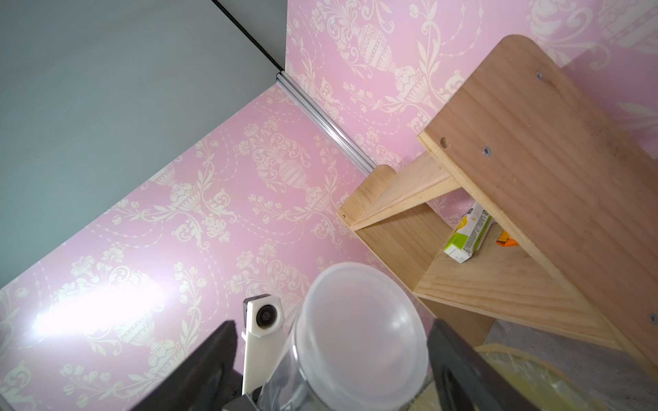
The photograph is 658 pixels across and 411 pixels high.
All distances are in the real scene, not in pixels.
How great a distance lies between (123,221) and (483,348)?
0.833m

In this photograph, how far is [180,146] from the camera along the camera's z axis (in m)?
0.724

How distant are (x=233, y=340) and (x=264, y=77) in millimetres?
933

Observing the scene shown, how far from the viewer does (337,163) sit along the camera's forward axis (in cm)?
81.6

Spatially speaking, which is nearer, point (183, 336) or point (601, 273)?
point (601, 273)

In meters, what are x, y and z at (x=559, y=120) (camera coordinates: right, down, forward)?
(0.253, -0.084, 0.253)

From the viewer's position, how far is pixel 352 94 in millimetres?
667

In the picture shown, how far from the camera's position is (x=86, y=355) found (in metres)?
0.552

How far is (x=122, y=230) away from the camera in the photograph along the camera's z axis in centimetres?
62.6

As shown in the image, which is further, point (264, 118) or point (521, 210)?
point (264, 118)

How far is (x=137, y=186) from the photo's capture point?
2.195 feet

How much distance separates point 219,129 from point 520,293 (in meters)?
0.834

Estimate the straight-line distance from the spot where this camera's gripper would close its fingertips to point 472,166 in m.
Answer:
0.198

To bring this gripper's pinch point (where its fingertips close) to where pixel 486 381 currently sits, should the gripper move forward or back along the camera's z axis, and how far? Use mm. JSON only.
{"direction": "back", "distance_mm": 32}

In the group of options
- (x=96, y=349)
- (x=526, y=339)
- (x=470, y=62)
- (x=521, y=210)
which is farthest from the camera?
(x=96, y=349)

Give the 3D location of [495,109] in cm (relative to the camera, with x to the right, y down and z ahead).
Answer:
(17.1, -8.9, 23.8)

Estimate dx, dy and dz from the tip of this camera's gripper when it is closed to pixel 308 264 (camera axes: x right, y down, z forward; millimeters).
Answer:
(-66, 132, 619)

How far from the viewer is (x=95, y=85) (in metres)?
0.710

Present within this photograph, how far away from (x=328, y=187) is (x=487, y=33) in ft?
1.749

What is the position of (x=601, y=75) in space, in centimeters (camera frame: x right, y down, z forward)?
(36.9, -15.9, 31.2)

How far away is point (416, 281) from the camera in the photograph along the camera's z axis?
1.921 feet

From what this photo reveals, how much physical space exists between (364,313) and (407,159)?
25.30 inches

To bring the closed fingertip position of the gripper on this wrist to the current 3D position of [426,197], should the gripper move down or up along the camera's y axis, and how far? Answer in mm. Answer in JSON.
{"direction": "up", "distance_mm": 55}

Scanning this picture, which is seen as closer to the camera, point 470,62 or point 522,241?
point 522,241

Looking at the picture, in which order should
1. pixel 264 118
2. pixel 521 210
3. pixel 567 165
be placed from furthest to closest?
pixel 264 118 > pixel 567 165 > pixel 521 210

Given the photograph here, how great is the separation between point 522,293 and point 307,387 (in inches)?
15.18

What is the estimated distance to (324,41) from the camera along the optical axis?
1.991 feet
